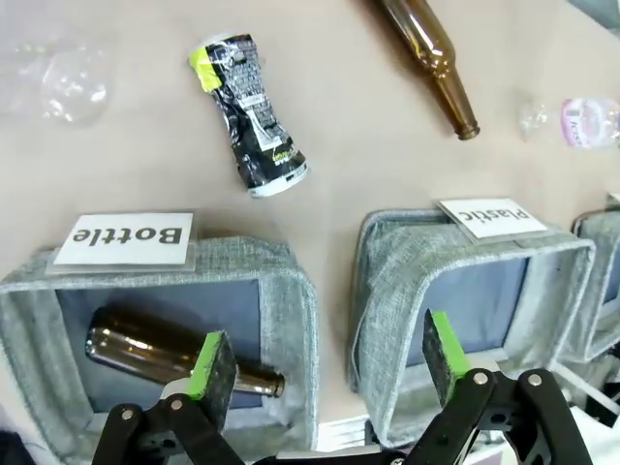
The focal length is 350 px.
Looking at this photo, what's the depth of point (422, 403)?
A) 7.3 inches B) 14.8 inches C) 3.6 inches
B) 14.8 inches
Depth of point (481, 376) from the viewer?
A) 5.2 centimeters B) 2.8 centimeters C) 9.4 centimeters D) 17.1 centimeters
C) 9.4 centimeters
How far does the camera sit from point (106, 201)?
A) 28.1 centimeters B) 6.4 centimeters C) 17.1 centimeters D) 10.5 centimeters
A) 28.1 centimeters
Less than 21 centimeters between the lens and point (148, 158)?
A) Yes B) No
B) No
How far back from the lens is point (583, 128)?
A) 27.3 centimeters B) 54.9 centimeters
A) 27.3 centimeters
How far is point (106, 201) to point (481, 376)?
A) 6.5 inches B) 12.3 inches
B) 12.3 inches
